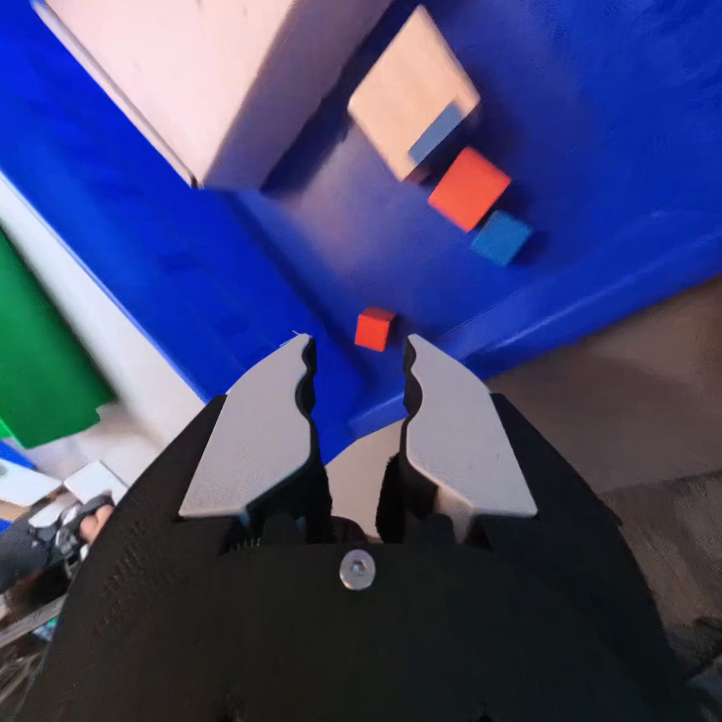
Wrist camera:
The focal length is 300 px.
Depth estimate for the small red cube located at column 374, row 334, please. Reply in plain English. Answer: Estimated at 19.1 cm.
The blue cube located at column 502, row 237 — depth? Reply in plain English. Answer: About 14.5 cm from the camera.
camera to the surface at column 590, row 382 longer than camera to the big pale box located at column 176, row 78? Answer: Yes
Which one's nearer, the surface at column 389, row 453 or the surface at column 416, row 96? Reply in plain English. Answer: The surface at column 416, row 96.
